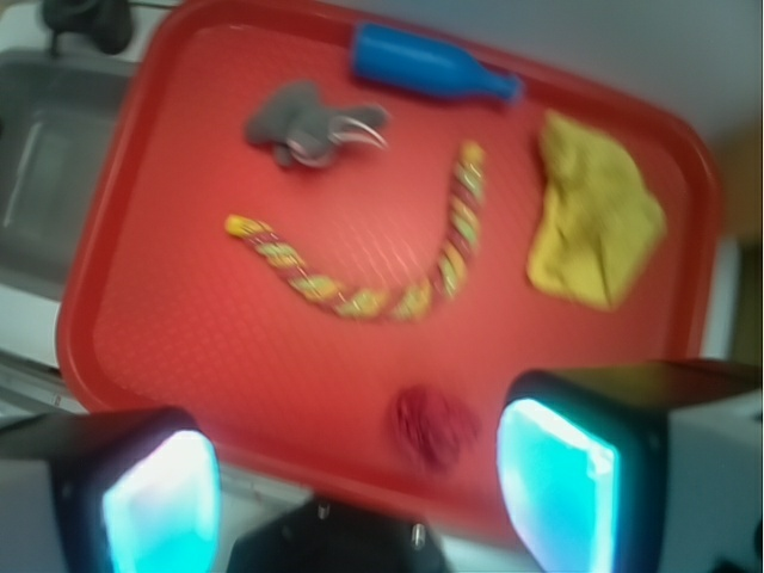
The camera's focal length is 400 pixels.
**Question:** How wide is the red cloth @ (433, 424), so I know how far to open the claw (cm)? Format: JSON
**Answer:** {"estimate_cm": 4.8}

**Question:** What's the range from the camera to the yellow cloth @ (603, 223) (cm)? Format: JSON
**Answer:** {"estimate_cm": 23.0}

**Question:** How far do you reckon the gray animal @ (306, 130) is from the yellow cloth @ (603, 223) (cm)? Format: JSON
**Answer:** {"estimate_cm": 18.2}

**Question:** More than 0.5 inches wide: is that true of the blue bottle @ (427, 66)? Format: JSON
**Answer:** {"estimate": true}

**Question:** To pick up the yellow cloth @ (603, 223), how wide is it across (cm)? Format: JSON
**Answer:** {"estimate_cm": 7.3}

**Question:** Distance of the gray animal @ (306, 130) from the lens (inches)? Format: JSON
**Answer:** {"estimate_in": 8.3}

